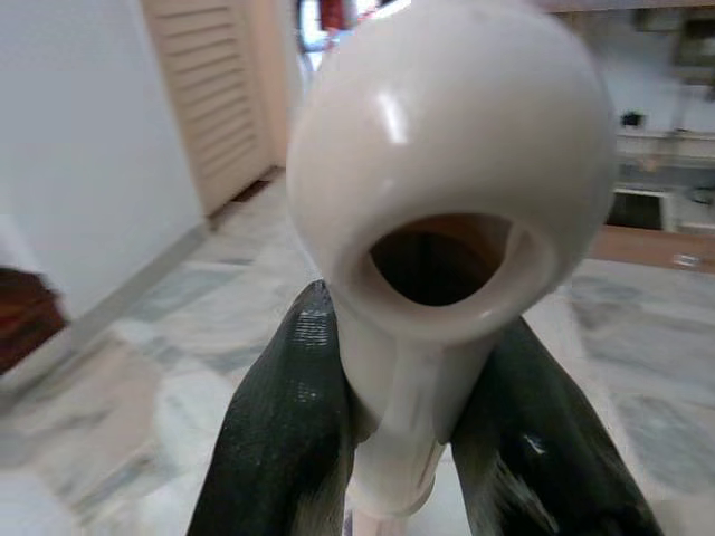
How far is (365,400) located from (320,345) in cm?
1.0

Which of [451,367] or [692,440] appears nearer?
[451,367]

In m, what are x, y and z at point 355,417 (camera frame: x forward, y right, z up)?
(0.071, -0.001, -0.023)

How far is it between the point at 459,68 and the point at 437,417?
48 millimetres

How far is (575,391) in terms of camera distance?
64mm

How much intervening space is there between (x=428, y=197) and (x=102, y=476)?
3.496 ft

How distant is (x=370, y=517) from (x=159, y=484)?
924 mm

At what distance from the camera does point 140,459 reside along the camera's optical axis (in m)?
0.91

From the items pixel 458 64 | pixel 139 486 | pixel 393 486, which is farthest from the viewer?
pixel 139 486

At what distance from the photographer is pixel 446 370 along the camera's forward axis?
2.34 inches

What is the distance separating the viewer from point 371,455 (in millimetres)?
80

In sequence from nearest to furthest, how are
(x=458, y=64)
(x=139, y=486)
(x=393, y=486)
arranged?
(x=458, y=64)
(x=393, y=486)
(x=139, y=486)

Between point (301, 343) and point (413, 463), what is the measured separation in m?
0.03

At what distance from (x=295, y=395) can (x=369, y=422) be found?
1.6 centimetres

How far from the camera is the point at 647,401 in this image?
36.84 inches

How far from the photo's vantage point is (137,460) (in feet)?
2.99

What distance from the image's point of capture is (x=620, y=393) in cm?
95.6

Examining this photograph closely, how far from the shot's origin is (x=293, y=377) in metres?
0.06

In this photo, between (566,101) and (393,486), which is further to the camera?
(393,486)

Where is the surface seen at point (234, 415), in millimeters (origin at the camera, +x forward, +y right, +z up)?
(60, -17, -20)

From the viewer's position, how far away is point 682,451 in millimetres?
859

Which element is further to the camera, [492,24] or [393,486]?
[393,486]

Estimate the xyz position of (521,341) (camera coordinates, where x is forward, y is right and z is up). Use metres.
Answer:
(0.069, 0.024, -0.011)
